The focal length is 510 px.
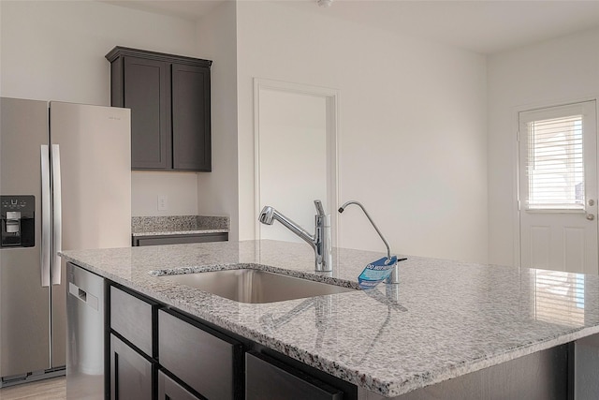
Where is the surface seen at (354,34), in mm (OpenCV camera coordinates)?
(496, -1502, 4668)

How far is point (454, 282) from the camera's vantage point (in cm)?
148

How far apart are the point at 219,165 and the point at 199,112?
0.46 meters

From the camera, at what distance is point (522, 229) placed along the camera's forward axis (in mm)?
5375

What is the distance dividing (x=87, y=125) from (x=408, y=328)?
3.05m

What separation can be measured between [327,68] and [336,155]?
76cm

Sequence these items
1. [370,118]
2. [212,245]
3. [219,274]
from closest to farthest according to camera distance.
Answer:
[219,274] → [212,245] → [370,118]

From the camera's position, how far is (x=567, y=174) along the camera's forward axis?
4984 millimetres

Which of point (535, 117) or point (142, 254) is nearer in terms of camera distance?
point (142, 254)

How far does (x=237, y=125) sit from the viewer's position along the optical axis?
155 inches

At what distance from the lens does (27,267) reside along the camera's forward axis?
3.23m

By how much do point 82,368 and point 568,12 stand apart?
4.57 metres

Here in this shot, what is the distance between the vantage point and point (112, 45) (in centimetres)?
411

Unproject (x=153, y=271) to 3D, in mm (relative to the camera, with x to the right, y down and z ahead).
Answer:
(-493, 241, 1745)

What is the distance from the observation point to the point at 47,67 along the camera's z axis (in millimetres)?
3854

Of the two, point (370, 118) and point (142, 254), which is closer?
point (142, 254)

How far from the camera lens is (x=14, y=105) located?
10.5ft

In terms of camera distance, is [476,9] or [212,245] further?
[476,9]

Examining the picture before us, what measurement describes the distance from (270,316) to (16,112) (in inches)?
112

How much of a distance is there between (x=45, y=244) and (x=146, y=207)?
1.08 meters

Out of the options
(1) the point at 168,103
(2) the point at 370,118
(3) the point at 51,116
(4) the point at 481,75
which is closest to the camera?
(3) the point at 51,116

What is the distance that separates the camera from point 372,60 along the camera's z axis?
4.80 m

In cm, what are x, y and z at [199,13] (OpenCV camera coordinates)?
(-83, -156, 430)
